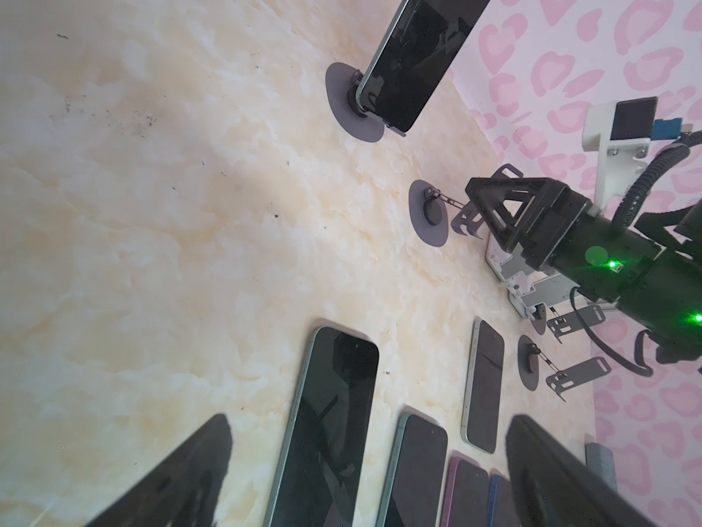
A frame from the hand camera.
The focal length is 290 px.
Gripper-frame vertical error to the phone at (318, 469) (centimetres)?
down by 13.6 cm
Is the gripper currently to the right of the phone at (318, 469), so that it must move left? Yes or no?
yes
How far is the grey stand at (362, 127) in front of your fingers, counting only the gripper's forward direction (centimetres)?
29.4 cm
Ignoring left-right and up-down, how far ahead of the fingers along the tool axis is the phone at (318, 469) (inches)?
2.6 in
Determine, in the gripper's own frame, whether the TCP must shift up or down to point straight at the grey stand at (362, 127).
up
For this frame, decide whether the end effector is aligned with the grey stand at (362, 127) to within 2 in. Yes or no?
no
